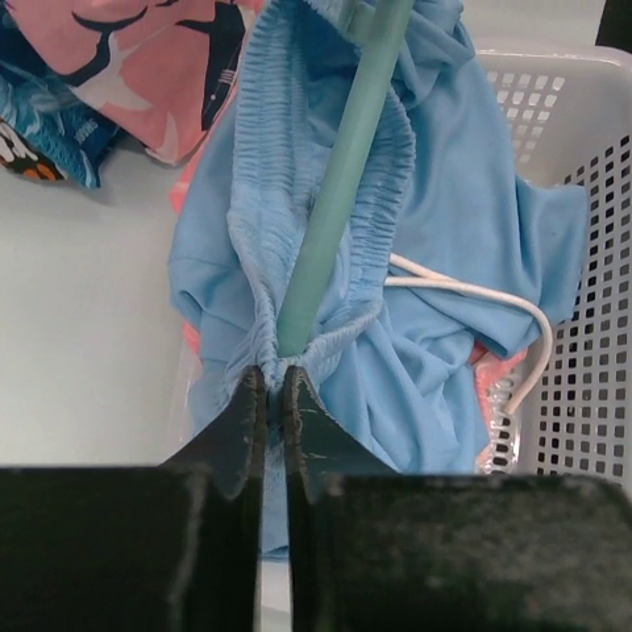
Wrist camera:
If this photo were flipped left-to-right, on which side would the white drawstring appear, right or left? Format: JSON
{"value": "left"}
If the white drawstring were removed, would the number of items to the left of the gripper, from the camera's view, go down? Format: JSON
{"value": "no"}
